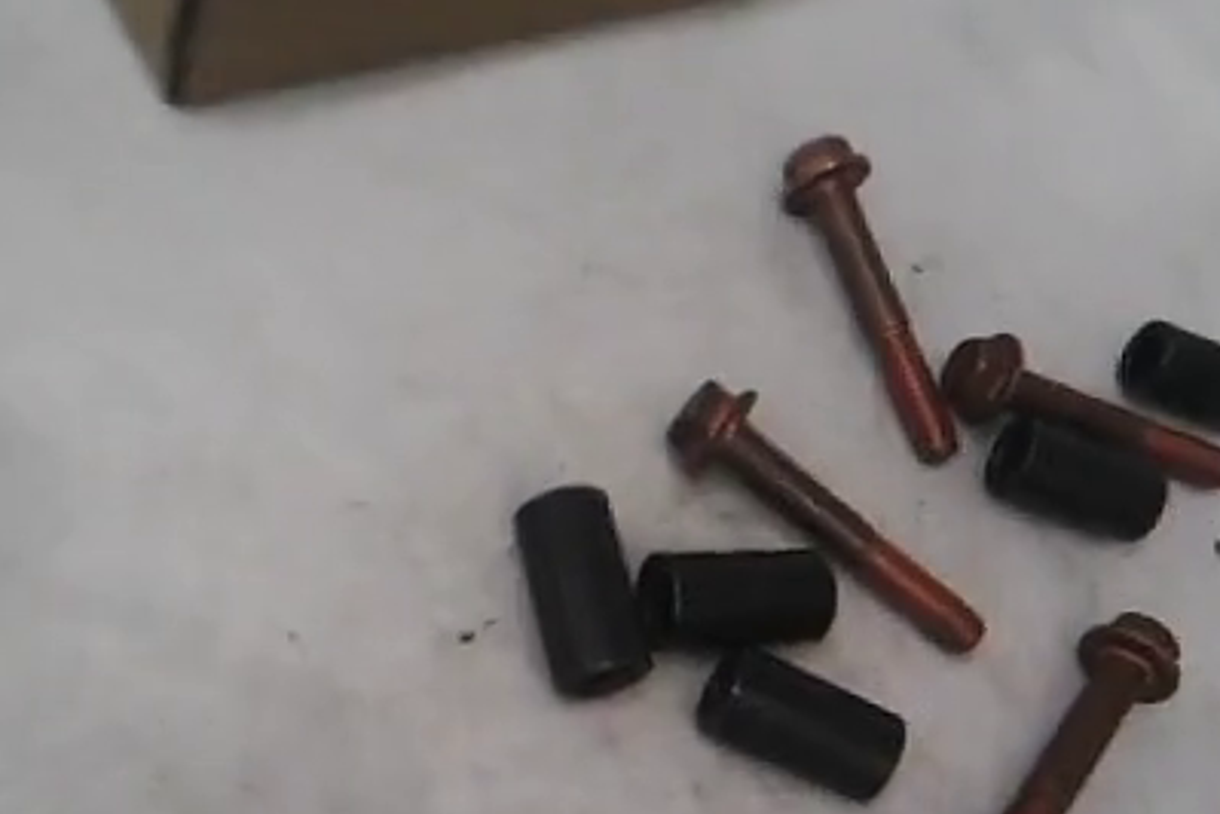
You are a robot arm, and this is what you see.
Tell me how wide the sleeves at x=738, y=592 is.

1.5 cm

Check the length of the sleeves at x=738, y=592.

3.2 cm

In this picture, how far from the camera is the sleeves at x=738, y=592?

23.9 cm

